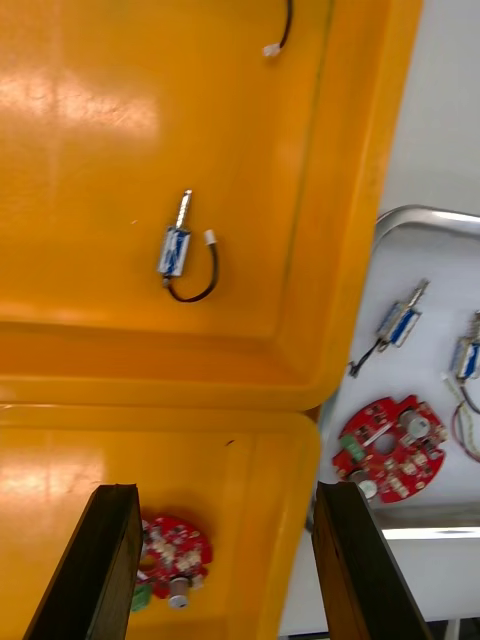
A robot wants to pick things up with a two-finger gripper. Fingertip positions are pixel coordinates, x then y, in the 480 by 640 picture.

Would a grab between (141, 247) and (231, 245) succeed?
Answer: Yes

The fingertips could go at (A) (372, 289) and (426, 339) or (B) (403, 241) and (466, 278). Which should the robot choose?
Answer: A

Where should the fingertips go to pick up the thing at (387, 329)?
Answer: [[380, 302], [417, 327]]

